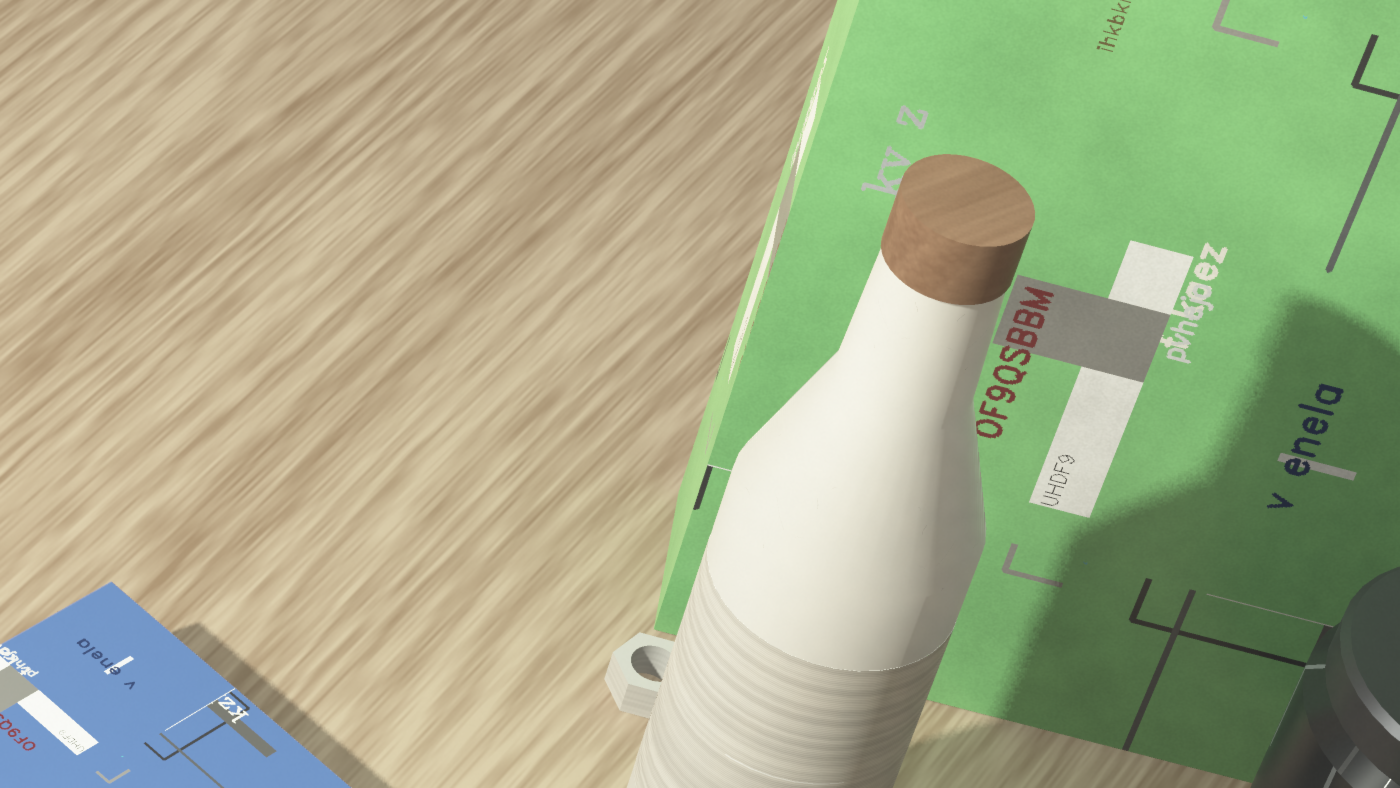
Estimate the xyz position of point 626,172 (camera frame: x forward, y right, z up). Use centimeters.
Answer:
(143.3, -2.1, 6.3)

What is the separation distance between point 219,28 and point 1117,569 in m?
0.332

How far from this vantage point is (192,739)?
3.916 feet

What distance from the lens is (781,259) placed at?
1.213 meters

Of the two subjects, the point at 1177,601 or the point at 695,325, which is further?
the point at 695,325

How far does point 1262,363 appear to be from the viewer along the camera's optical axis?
1217 mm

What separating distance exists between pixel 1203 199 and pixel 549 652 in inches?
8.51

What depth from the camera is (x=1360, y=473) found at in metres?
1.236

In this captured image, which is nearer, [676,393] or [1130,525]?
[1130,525]

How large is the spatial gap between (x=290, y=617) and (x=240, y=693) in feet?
0.214

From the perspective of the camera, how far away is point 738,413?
124.7 cm

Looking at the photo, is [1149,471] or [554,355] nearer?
[1149,471]

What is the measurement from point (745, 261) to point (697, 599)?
0.893 ft

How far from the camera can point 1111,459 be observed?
1.242 metres

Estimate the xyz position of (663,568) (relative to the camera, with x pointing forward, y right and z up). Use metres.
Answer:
(1.317, -0.010, -0.046)

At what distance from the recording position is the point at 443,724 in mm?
1256

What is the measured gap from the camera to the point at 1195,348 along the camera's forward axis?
1.216 metres
